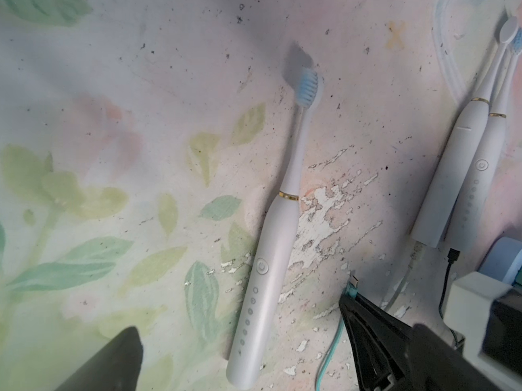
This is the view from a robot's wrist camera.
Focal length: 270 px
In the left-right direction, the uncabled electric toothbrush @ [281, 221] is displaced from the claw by 0.005 m to the right.
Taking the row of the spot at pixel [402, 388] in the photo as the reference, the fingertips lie above it.
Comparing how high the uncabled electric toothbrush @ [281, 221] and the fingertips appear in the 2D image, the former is higher.
